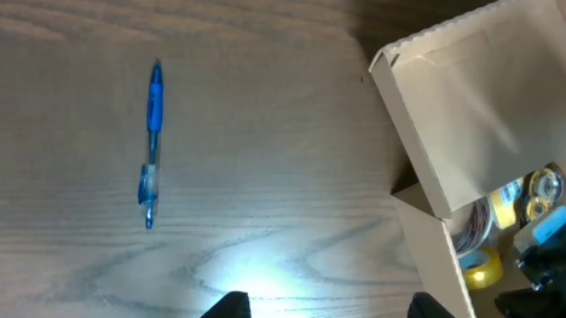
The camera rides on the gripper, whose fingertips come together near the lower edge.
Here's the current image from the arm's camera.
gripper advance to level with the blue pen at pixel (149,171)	24.1 centimetres
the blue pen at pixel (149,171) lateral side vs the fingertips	left
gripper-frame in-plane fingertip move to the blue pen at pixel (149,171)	15.5 centimetres to the left, then 7.8 centimetres down
